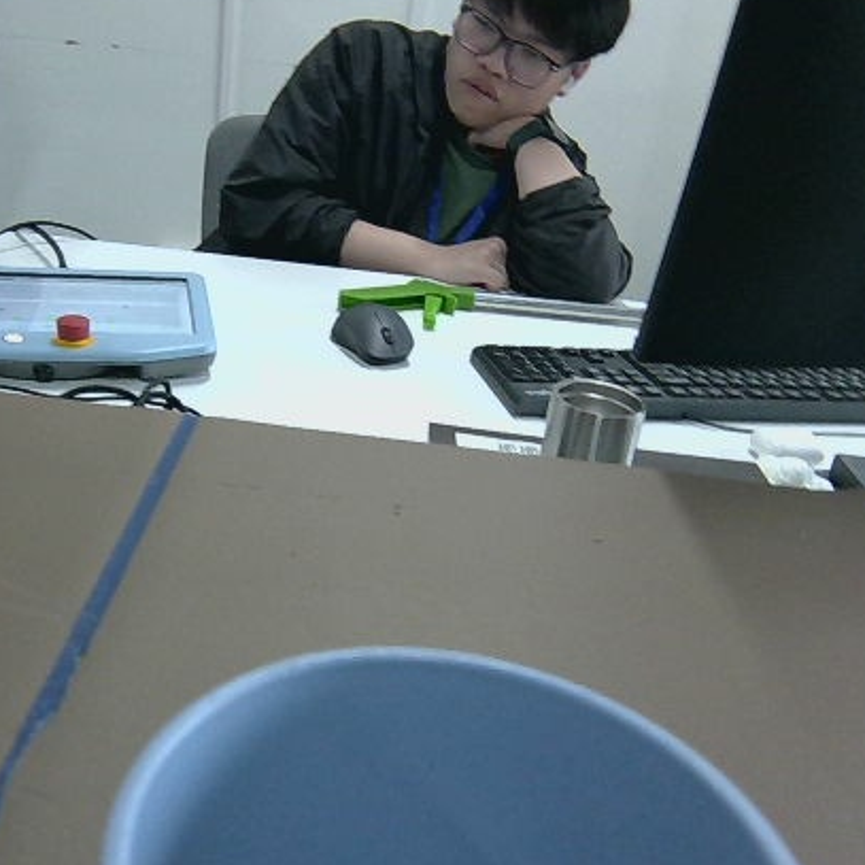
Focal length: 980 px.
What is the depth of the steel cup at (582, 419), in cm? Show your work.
Real size ≈ 6.7 cm
Endpoints: (546, 414), (641, 428)
Size in the image = √((641 - 546)² + (428 - 414)²) = 96 px
Depth = focal length · real size / size in the image = 980 · 6.7 / 96 = 68.4 cm
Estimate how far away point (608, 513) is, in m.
0.609
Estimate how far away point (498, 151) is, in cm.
114.4
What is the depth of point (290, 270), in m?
1.156
